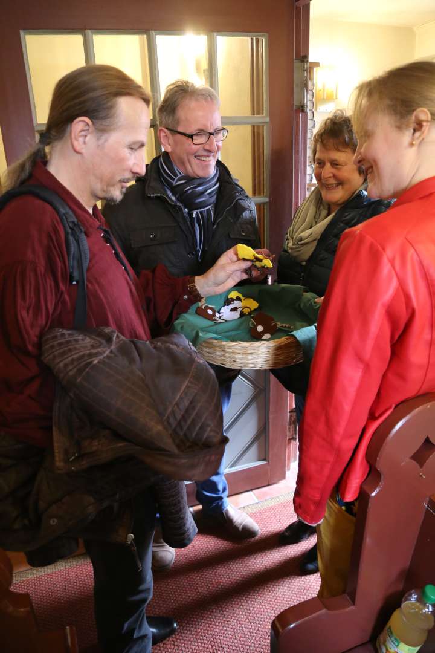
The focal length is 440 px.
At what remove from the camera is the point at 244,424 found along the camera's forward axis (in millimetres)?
2025

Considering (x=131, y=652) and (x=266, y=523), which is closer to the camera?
(x=131, y=652)

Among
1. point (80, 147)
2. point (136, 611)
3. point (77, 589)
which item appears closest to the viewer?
point (80, 147)

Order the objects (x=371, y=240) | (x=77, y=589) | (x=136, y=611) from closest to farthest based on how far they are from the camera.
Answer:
(x=371, y=240) < (x=136, y=611) < (x=77, y=589)

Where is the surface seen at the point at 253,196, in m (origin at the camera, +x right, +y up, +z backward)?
(0.15, 0.54, -1.84)

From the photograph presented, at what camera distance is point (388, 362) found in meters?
0.81

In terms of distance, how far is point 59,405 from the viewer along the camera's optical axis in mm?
786

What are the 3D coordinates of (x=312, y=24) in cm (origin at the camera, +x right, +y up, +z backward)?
(98, 311, -455)

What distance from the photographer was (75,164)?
92 centimetres

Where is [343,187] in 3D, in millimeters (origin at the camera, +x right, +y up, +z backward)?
(420, 462, -1474)

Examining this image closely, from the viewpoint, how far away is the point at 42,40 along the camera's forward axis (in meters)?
1.47

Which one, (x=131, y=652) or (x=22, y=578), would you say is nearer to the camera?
(x=131, y=652)

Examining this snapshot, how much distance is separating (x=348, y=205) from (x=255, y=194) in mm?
520

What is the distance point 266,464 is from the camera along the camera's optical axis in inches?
83.3

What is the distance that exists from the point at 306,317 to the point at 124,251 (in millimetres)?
647

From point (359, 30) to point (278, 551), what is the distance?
524 centimetres

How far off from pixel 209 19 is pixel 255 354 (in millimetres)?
1242

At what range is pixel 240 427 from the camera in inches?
79.7

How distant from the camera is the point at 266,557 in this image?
1.74 metres

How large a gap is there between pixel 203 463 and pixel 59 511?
0.98ft

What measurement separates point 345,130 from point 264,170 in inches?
16.4

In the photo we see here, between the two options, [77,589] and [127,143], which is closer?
[127,143]

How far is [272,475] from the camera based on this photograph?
7.04ft
